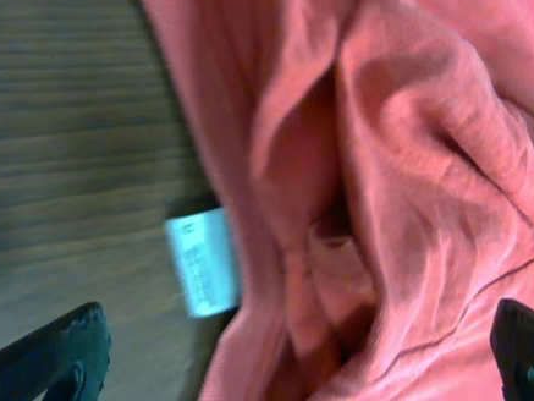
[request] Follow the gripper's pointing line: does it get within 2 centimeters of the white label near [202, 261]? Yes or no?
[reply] no
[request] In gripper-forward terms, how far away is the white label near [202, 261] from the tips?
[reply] roughly 0.034 meters
